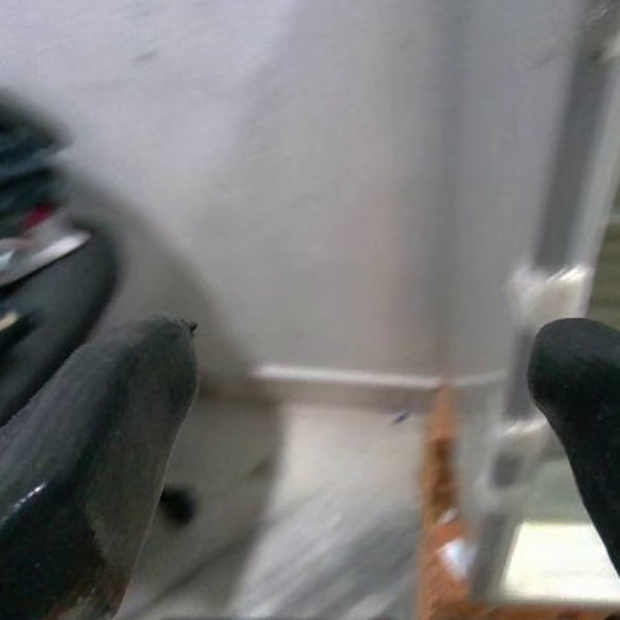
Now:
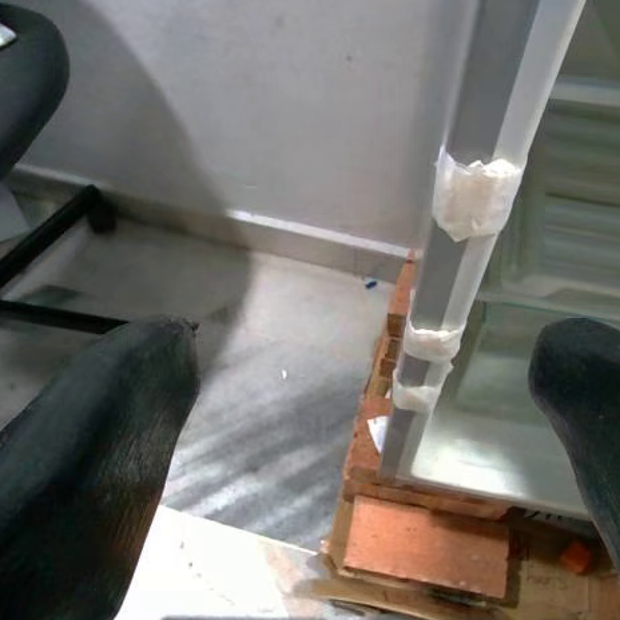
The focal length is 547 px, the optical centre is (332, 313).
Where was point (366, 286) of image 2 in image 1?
[397, 421]
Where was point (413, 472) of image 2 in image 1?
[508, 590]
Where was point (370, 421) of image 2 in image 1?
[441, 549]
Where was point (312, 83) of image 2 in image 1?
[330, 246]
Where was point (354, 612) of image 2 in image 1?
out of view
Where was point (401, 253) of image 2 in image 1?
[430, 382]
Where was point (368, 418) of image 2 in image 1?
[438, 547]
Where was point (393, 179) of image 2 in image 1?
[411, 317]
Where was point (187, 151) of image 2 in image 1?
[218, 319]
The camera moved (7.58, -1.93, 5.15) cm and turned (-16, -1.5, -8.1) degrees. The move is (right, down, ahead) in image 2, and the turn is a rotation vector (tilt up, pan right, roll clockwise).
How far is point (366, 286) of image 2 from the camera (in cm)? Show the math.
In image 1: (397, 421)
Lens distortion: small
Corrected for the turn = (397, 421) rotated by (16, 1.5, 8.1) degrees = (405, 276)
Disparity in x = 405 - 366 = 39 px
Pixels from centre = 405 - 332 = 73 px
Depth = (focal length * move right - pixels from centre * move ahead) / disparity = (547 * 7.58 - 73 * 5.15) / 39 = (4146.26 - 375.95) / 39 = 3770.31 / 39 = 96.7 cm
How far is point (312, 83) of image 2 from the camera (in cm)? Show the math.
In image 1: (330, 246)
Lens distortion: small
Corrected for the turn = (330, 246) rotated by (16, 1.5, 8.1) degrees = (366, 83)
Disparity in x = 366 - 312 = 54 px
Pixels from centre = 366 - 332 = 34 px
Depth = (focal length * move right - pixels from centre * move ahead) / disparity = (547 * 7.58 - 34 * 5.15) / 54 = (4146.26 - 175.1) / 54 = 3971.16 / 54 = 73.5 cm
